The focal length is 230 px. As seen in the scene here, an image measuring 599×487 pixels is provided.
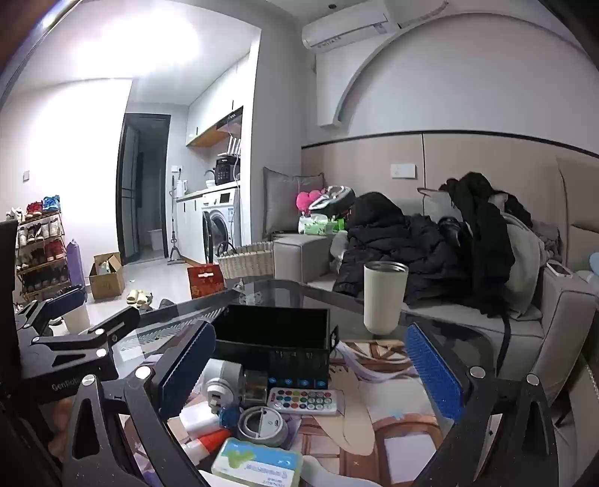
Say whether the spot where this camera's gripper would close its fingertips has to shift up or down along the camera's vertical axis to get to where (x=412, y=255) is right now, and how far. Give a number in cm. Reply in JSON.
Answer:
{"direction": "up", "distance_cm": 5.5}

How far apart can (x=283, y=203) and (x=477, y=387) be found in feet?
5.253

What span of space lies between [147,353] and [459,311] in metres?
0.868

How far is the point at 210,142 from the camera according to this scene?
8.725ft

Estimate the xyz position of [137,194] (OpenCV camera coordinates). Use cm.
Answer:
(-256.4, -96.6, 261.2)

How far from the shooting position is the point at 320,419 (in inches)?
8.70

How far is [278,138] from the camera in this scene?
1601mm

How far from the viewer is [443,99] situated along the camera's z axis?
3.392 ft

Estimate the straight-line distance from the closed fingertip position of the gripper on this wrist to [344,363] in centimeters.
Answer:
24.1

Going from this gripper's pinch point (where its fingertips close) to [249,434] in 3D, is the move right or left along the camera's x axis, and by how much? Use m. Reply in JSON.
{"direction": "left", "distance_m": 0.064}

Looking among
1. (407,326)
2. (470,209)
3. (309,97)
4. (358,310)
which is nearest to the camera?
(407,326)

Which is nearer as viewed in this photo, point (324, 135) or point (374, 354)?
point (374, 354)

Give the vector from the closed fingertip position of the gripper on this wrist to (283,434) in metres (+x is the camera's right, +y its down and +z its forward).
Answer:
(-0.030, 0.148, 0.061)

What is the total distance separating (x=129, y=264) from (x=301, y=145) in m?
2.733

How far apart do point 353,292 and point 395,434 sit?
24.93 inches

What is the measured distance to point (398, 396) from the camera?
247mm

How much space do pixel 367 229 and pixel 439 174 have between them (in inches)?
24.40

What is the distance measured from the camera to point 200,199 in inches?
84.02

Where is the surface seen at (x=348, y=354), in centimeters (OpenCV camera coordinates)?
(6.3, 15.5, 35.2)

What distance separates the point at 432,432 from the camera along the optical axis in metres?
0.177

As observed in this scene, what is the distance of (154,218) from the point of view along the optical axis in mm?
2819

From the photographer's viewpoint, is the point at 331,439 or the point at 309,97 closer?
the point at 331,439

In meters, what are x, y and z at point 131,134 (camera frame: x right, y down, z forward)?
(-2.508, -1.766, 2.124)

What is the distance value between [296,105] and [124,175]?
245.4 cm

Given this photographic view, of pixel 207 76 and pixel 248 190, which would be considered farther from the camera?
pixel 207 76

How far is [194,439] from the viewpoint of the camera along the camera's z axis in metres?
0.159

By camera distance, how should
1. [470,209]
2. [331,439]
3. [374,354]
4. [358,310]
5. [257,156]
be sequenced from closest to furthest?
[331,439]
[374,354]
[358,310]
[470,209]
[257,156]
